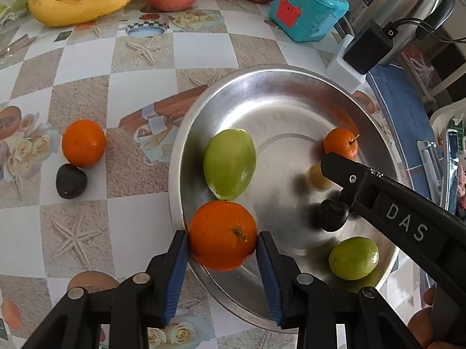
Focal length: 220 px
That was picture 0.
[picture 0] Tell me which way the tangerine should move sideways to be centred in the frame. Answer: left
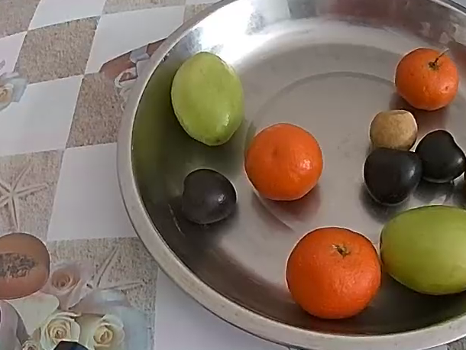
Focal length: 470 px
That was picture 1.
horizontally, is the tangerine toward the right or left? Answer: right
